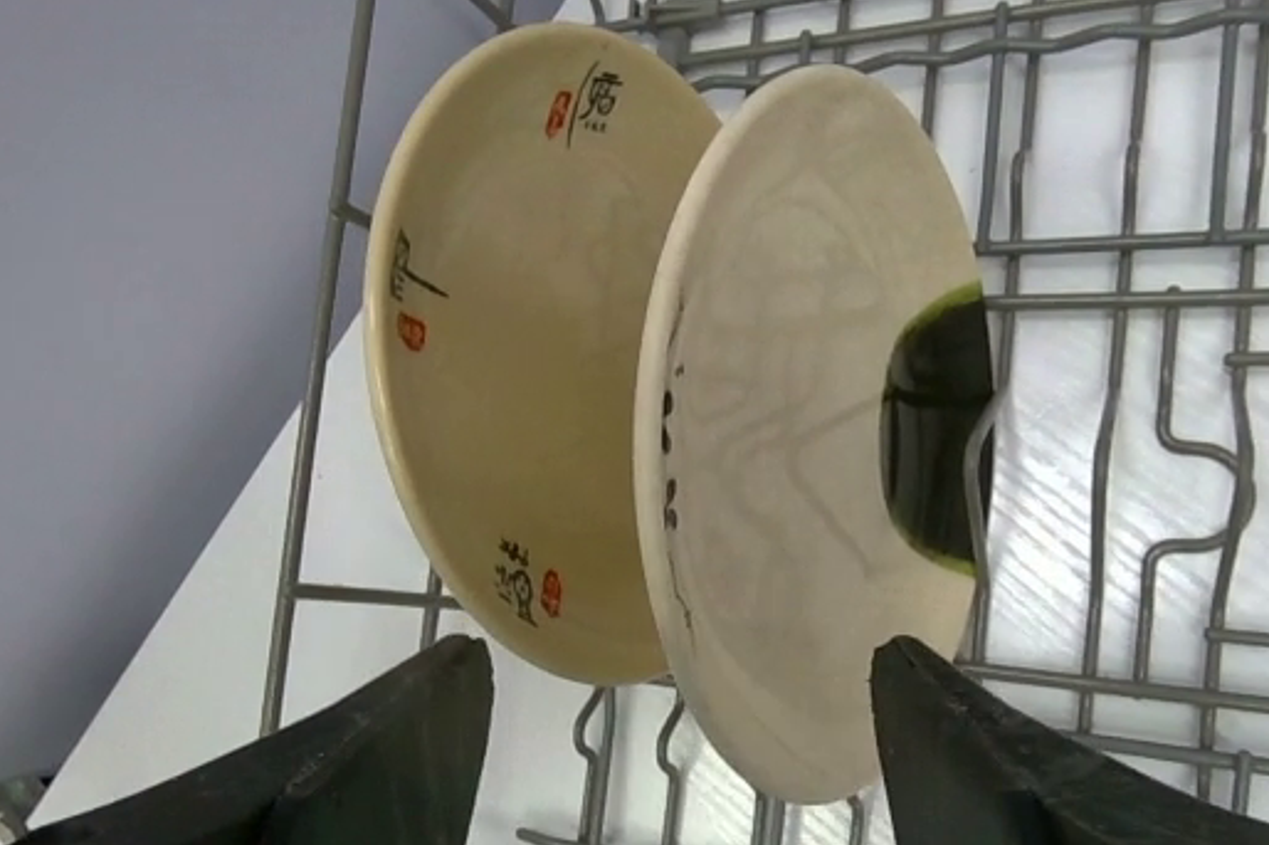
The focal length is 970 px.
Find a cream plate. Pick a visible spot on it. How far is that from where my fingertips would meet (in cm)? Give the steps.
Where the fingertips would meet: at (674, 658), depth ≈ 14.9 cm
Cream plate: at (544, 161), depth ≈ 22.1 cm
Forward = object depth - fingertip depth = 22.1 - 14.9 = 7.2 cm
Right of the fingertips ≈ -3.3 cm
Down from the fingertips ≈ -10.6 cm
Straight-line distance = sqrt(forward^2 + right^2 + down^2) = sqrt(7.2^2 + (-3.3)^2 + (-10.6)^2) = 13.2 cm
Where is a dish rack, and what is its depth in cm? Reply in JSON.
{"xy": [1240, 594], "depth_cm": 23.7}
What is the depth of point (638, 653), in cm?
23.5
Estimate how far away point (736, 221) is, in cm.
17.1
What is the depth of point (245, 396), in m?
0.384
